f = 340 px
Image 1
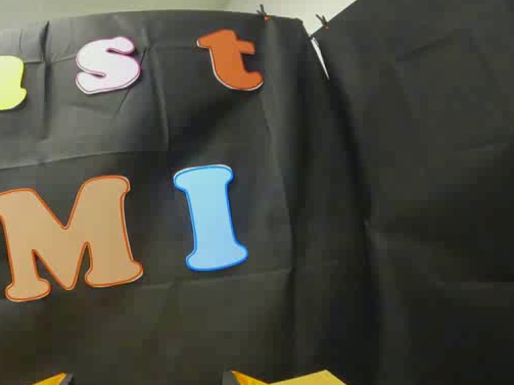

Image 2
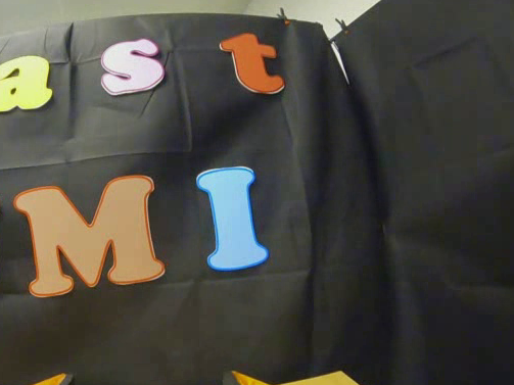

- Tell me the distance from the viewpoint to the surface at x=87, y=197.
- 30.6 in
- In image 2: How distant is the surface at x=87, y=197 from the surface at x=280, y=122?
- 25.7 in
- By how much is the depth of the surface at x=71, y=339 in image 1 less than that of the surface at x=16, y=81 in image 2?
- 5.2 in
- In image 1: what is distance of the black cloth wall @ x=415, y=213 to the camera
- 39.5 in
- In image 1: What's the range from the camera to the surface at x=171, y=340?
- 30.1 in
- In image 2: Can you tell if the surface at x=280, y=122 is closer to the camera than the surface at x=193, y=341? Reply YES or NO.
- NO
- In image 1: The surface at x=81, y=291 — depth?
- 27.6 in
